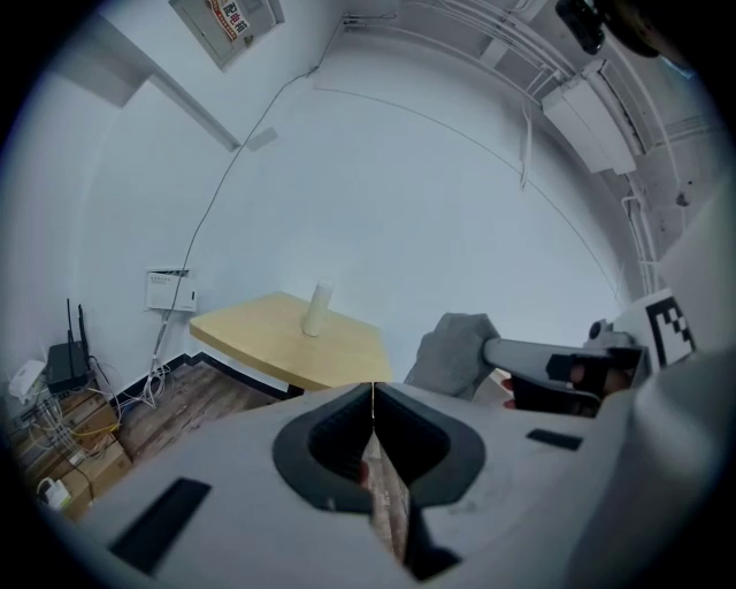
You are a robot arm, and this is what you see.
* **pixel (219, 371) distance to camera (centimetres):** 88.7
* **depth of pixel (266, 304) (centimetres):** 66.7
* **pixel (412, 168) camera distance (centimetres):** 86.3
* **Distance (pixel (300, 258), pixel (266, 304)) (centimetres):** 34.7
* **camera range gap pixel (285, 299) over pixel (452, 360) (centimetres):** 68.2
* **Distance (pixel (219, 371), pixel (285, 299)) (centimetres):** 75.5
